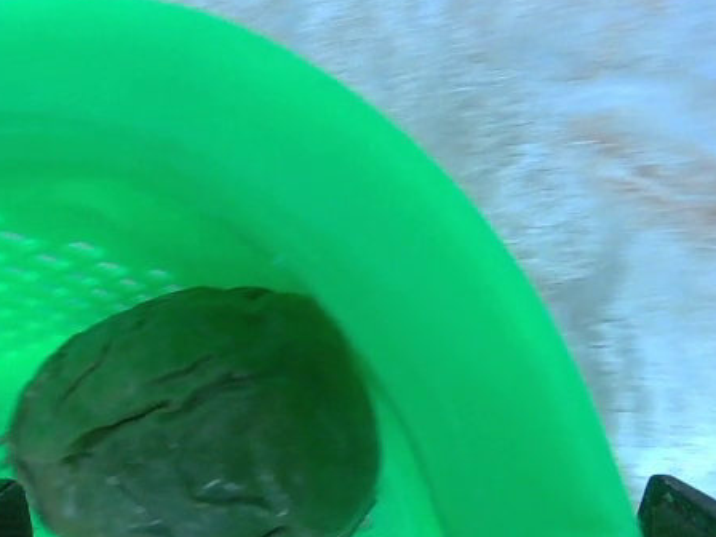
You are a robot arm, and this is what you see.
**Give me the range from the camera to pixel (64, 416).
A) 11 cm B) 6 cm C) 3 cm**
A

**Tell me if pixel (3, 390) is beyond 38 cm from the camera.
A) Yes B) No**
B

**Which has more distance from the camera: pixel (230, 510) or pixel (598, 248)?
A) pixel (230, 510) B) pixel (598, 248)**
B

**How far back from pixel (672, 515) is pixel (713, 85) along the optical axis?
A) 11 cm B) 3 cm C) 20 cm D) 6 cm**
D

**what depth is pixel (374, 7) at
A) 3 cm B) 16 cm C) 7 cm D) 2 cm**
B

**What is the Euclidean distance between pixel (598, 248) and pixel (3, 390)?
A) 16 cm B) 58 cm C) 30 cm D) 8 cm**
A

